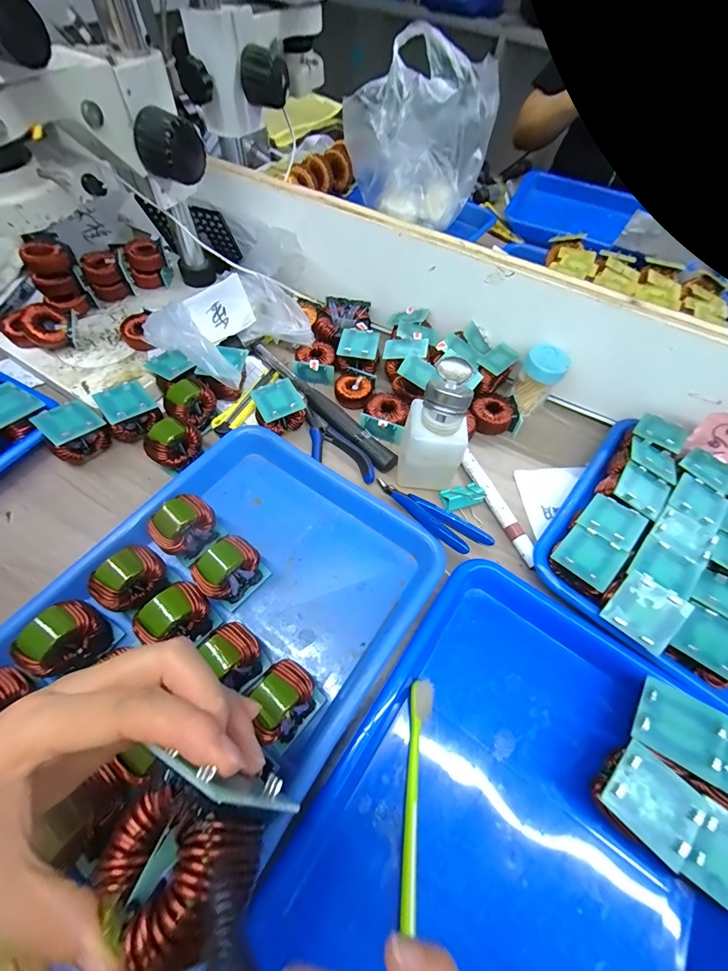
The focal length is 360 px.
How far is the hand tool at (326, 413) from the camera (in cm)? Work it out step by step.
Edges: (252, 346), (393, 467)
True span parallel to the image plane ≈ 21.5 cm
Apparent span = √((393 − 252)² + (467 − 346)²) = 186 px
Distance from the camera = focal length × true span / apparent span = 360 × 21.5 / 186 = 41.6 cm
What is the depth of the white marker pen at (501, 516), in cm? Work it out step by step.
Edges: (464, 454), (533, 560)
True span parallel to the image plane ≈ 12.9 cm
Apparent span = √((533 − 464)² + (560 − 454)²) = 126 px
Distance from the camera = focal length × true span / apparent span = 360 × 12.9 / 126 = 36.9 cm
